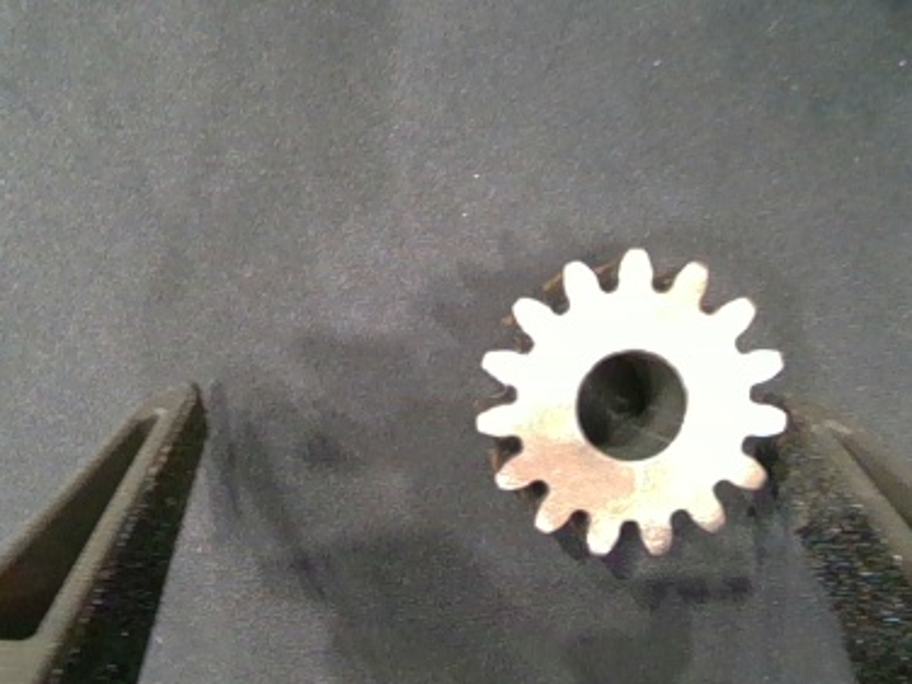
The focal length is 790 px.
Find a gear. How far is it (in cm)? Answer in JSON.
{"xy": [634, 413], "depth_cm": 12.8}
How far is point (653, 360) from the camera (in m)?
0.113
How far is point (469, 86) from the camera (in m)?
0.127
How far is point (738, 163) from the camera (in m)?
0.128
